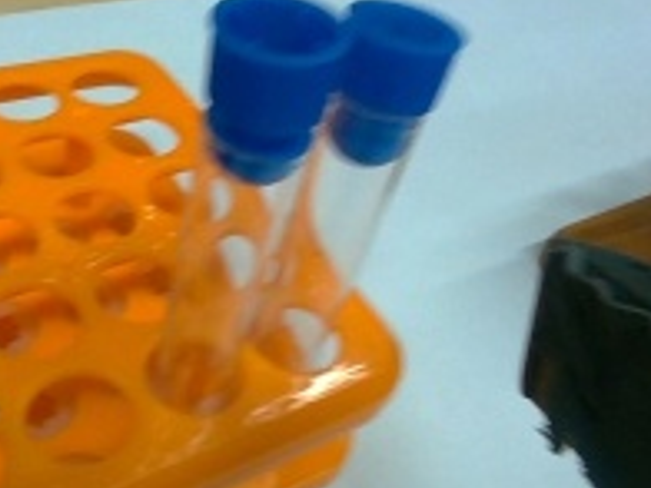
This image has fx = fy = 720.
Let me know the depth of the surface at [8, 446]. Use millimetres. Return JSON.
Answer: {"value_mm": 109}
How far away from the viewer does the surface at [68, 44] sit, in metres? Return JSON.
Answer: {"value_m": 0.280}
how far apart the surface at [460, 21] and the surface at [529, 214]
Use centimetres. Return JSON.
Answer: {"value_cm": 14.3}
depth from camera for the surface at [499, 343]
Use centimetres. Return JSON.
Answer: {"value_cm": 22.6}
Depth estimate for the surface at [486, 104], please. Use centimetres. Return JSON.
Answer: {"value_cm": 32.6}
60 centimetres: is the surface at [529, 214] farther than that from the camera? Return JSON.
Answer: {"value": false}
